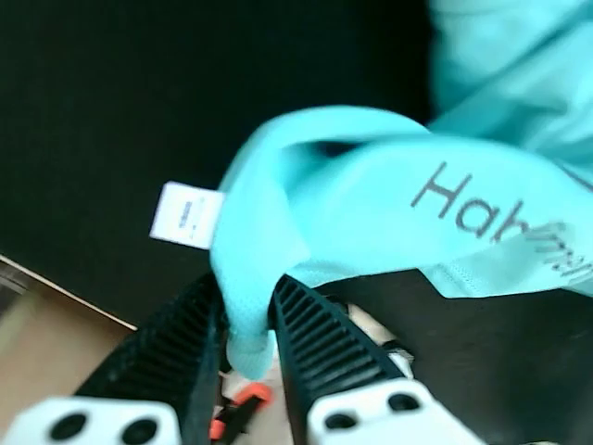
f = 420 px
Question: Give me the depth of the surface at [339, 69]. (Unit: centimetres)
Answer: The camera is 18.5 centimetres from the surface at [339, 69].

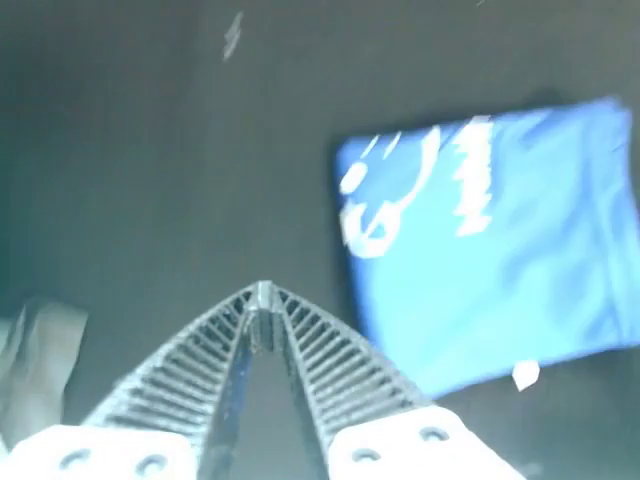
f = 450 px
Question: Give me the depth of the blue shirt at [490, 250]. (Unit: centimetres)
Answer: The camera is 30.5 centimetres from the blue shirt at [490, 250].

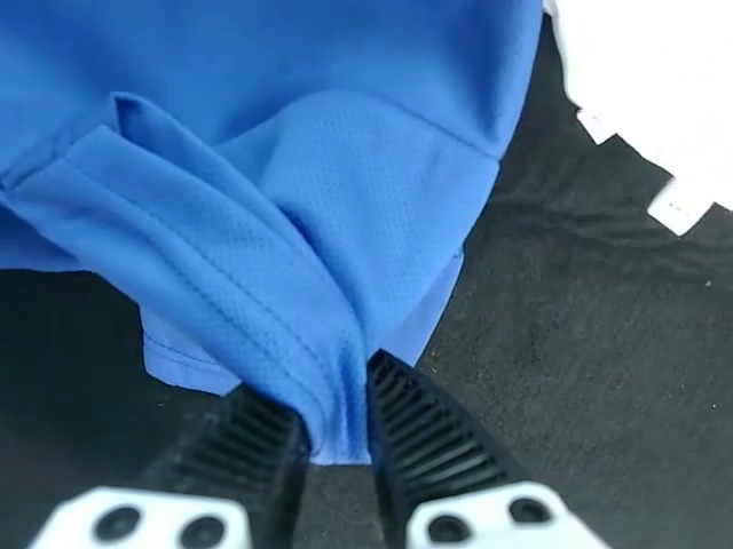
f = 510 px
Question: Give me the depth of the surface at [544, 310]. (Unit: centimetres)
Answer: The camera is 22.4 centimetres from the surface at [544, 310].

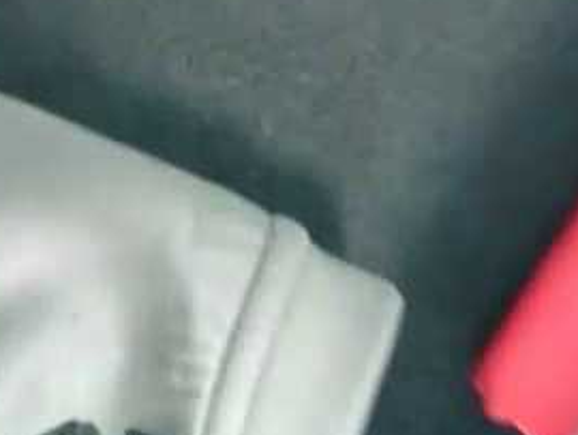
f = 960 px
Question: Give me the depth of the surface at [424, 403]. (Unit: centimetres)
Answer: The camera is 19.4 centimetres from the surface at [424, 403].

